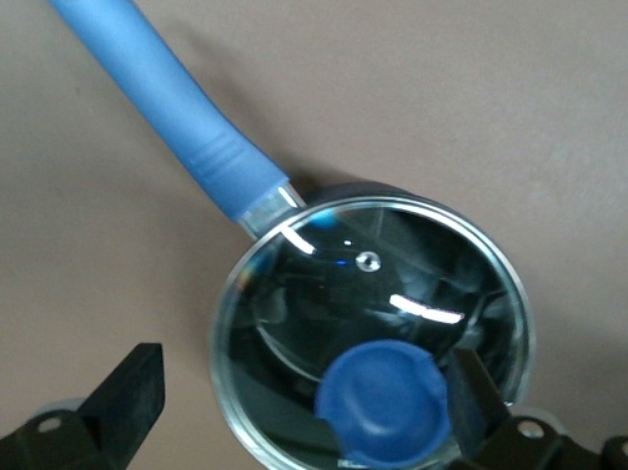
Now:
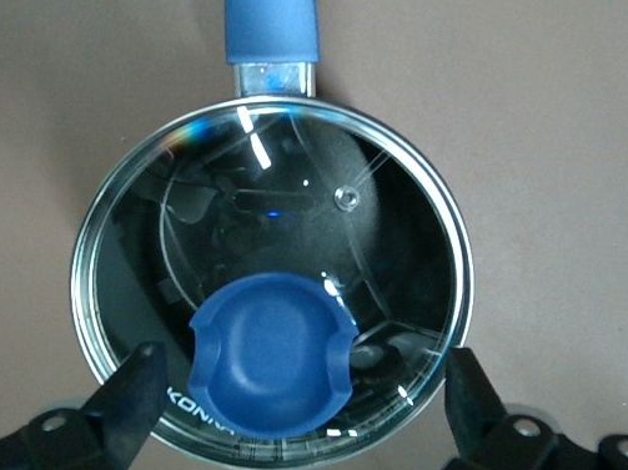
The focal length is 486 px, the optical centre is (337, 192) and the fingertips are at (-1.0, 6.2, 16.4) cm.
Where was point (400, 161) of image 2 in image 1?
[392, 207]
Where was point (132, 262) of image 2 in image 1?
[266, 381]
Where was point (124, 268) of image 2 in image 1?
[263, 391]
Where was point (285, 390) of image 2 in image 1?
[411, 418]
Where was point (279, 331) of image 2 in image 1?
[379, 383]
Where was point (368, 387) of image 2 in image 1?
[489, 358]
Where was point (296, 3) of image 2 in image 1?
[247, 159]
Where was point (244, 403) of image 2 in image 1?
[388, 444]
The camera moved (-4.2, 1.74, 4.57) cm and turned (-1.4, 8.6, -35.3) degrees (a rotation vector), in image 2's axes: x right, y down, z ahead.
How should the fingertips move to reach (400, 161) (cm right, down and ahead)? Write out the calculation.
Same point in image 1: (392, 207)
Lens distortion: small
With the camera's turn undone = (392, 207) rotated by (1.4, -8.6, 35.3) degrees = (308, 203)
Shift in x = 308 - 400 = -92 px
Pixels from centre = 308 - 337 = -29 px
Depth = (focal length · move right - pixels from centre · move ahead) / shift = (486 · (-4.2) - (-29) · 4.57) / (-92) = (-2041.2 - (-132.53)) / (-92) = -1908.67 / (-92) = 20.7 cm
Right of the camera = (x - centre x) · depth / focal length = (400 - 337) · 20.7 / 486 = 2.7 cm
Down from the camera = (y - centre y) · depth / focal length = (161 - 192) · 20.7 / 486 = -1.3 cm
Offset = (right, down, depth) - fingertips = (2.7, -1.3, 20.7) - (-1.0, 6.2, 16.4) = (3.7, -7.5, 4.3) cm
Between the fingers? no
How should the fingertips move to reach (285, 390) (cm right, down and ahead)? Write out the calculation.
Same point in image 1: (411, 418)
Lens distortion: small
With the camera's turn undone = (411, 418) rotated by (1.4, -8.6, 35.3) degrees = (202, 386)
Shift in x = 202 - 285 = -83 px
Pixels from centre = 202 - 337 = -135 px
Depth = (focal length · move right - pixels from centre · move ahead) / shift = (486 · (-4.2) - (-135) · 4.57) / (-83) = (-2041.2 - (-616.95)) / (-83) = -1424.25 / (-83) = 17.2 cm
Right of the camera = (x - centre x) · depth / focal length = (285 - 337) · 17.2 / 486 = -1.8 cm
Down from the camera = (y - centre y) · depth / focal length = (390 - 192) · 17.2 / 486 = 7.0 cm
Offset = (right, down, depth) - fingertips = (-1.8, 7.0, 17.2) - (-1.0, 6.2, 16.4) = (-0.8, 0.8, 0.8) cm
Between the fingers? maybe
